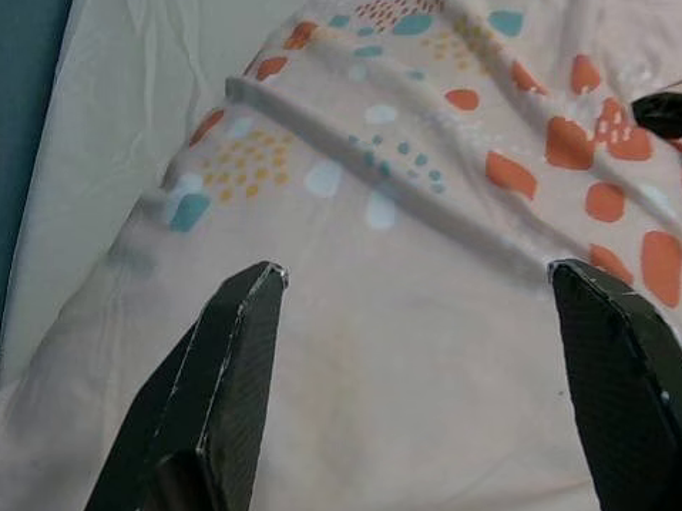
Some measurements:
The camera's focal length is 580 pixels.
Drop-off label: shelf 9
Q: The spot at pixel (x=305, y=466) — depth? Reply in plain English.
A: The camera sees the spot at pixel (x=305, y=466) at a depth of 21.6 cm.
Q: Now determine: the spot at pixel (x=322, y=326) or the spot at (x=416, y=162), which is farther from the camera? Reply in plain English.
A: Between the spot at (x=416, y=162) and the spot at pixel (x=322, y=326), the one that lies farther from the camera is the spot at (x=416, y=162).
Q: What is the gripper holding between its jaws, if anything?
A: It isn't holding anything; its jaws are open.
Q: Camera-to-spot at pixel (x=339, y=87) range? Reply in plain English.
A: The picture puts the spot at pixel (x=339, y=87) at a depth of 34.1 cm.
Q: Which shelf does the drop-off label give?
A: Shelf 9
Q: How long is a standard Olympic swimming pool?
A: 50 metres
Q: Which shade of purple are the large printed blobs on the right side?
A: They're orange, not purple
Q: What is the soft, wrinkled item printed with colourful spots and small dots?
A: A piece of patterned fabric
